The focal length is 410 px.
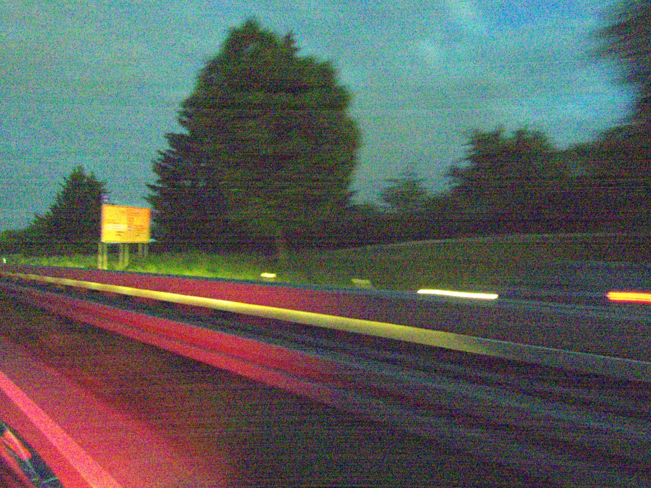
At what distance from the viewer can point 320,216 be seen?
22.7 m

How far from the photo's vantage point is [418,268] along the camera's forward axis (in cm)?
1861

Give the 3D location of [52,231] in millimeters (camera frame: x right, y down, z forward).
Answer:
(-48000, -2204, 73227)

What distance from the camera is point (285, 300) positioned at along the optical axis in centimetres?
1428

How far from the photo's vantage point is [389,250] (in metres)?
21.9

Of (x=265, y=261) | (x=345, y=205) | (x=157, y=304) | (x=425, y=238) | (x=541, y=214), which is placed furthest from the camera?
(x=345, y=205)

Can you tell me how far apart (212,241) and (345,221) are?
1682 centimetres

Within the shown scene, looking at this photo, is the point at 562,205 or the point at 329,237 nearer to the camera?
the point at 562,205

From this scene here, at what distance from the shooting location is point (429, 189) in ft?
88.2

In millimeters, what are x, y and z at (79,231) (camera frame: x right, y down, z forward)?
(-36654, -1775, 61905)

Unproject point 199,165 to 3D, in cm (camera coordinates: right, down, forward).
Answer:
(-1371, -832, 4486)

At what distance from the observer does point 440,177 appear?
44.4 m

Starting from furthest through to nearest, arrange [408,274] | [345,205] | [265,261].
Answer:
[345,205], [265,261], [408,274]

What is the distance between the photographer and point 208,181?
3947cm

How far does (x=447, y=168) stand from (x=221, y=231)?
82.2ft

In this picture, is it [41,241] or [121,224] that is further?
[41,241]

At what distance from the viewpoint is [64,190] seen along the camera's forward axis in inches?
2870

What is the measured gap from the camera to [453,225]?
79.1 ft

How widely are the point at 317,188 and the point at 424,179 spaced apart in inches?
330

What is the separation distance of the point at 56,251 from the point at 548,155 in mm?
76332

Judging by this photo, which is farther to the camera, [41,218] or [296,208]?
[41,218]

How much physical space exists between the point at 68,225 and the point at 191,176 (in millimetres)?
31302

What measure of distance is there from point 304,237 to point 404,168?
31.7 ft
